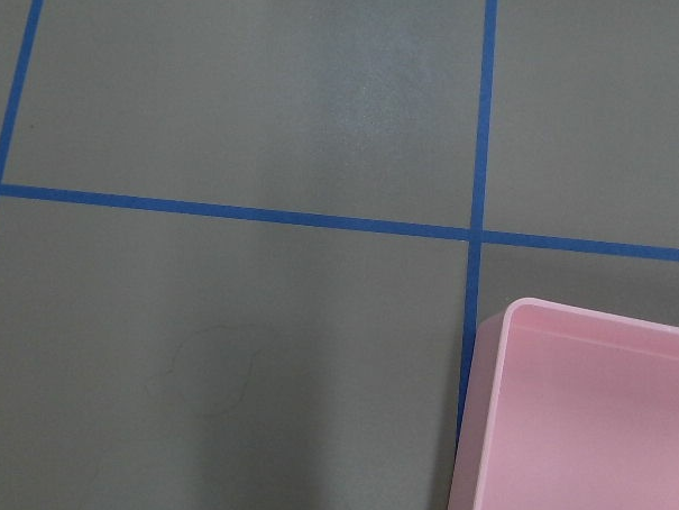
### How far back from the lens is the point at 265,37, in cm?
Approximately 45 cm.

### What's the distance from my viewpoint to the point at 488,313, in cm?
It's 41 cm away.

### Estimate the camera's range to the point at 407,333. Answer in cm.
41 cm from the camera.

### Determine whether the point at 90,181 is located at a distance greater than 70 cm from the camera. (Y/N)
N.

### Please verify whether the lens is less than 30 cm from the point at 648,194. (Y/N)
N.

